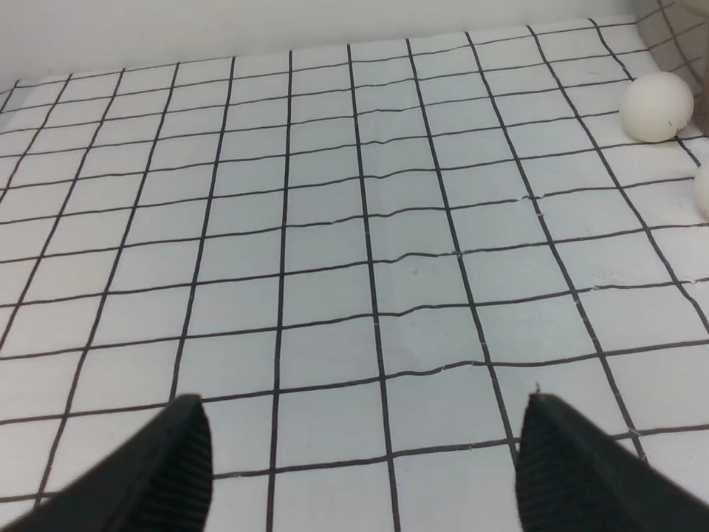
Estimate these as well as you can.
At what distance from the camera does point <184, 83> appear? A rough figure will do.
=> 54 cm
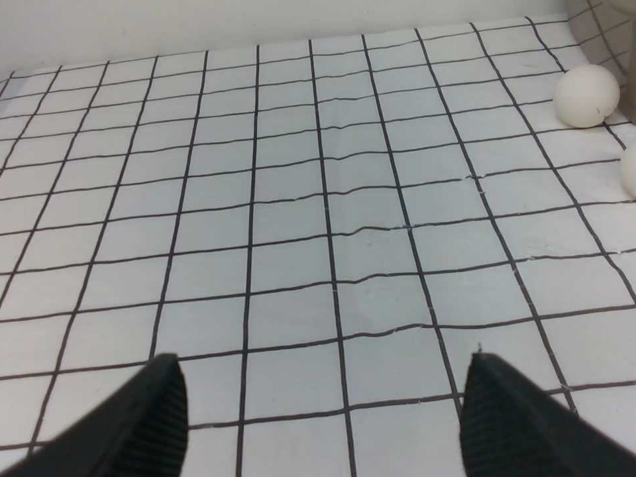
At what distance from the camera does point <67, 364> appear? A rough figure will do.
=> 30 cm
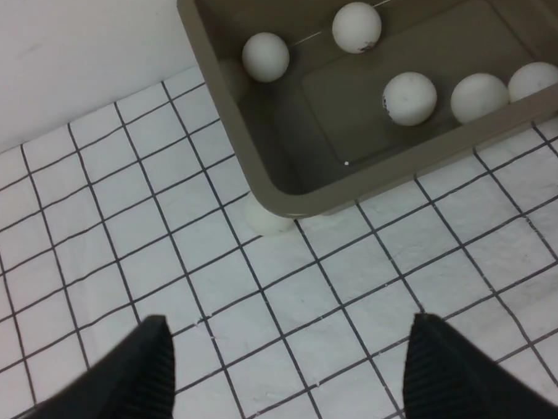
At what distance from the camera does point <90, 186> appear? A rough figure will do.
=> 48 cm
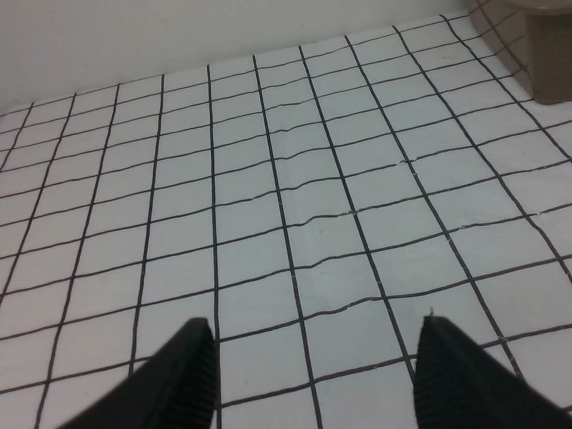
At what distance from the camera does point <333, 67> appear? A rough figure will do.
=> 51 cm
